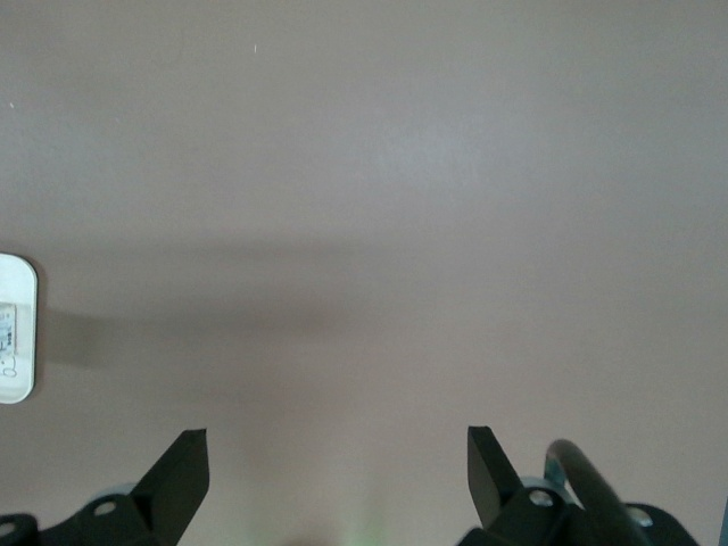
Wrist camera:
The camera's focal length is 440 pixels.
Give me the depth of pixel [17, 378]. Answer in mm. 634
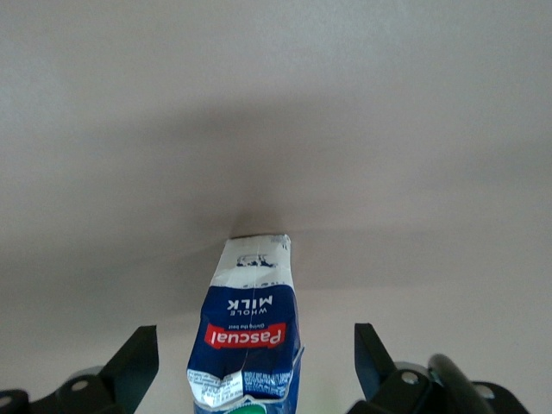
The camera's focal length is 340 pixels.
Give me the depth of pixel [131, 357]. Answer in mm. 122
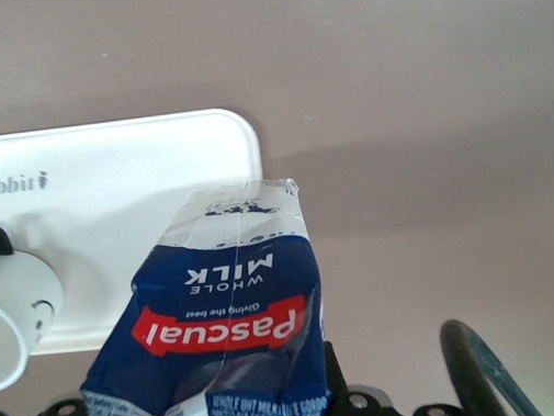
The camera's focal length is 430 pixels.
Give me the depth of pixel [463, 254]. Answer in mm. 413
